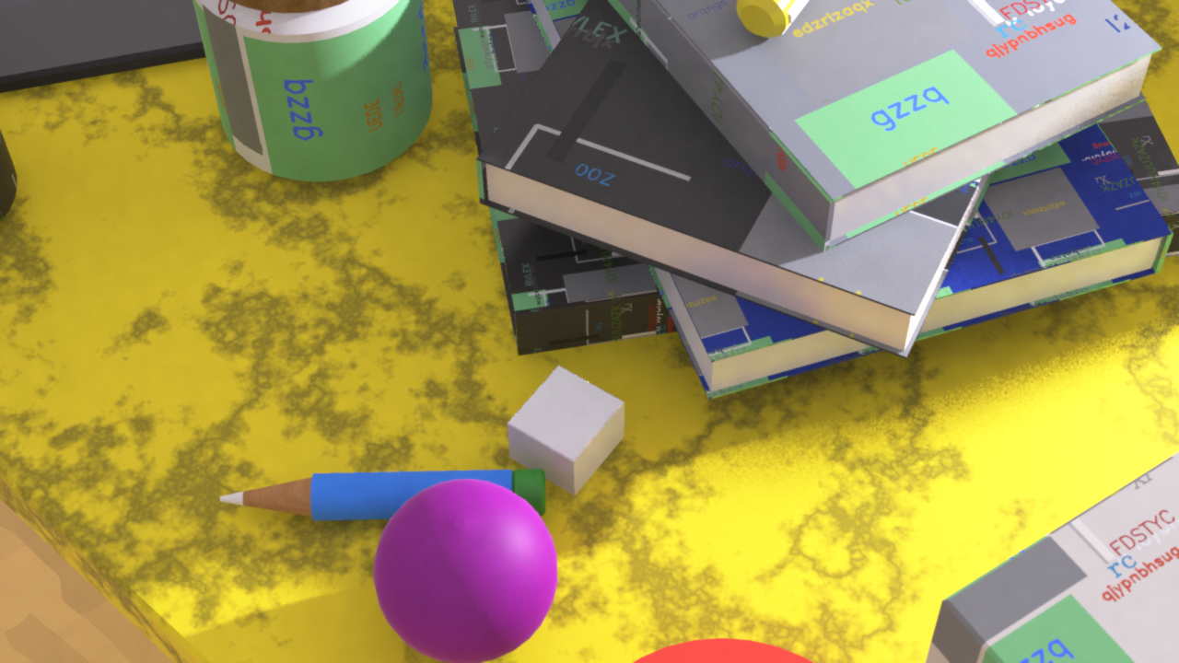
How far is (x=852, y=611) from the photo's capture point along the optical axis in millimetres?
608

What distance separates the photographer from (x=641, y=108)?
0.649 meters

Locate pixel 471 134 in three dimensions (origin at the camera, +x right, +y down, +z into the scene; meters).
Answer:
(-0.046, -0.076, 0.737)

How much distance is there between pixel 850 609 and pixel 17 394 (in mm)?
297

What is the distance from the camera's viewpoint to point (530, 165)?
0.633m

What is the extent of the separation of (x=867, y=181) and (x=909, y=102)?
0.125 feet

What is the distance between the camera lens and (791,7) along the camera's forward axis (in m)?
0.623

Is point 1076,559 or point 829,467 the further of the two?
point 829,467

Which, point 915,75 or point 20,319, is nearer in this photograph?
point 915,75

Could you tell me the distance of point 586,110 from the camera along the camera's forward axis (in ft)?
2.128

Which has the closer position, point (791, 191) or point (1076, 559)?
point (1076, 559)

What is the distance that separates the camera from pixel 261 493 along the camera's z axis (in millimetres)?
624

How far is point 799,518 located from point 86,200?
0.976 ft

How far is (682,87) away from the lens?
2.148 feet

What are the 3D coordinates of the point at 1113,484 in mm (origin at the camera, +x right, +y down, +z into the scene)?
(175, 51, 636)

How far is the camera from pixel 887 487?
0.636m

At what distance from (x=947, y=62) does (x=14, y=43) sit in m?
0.374
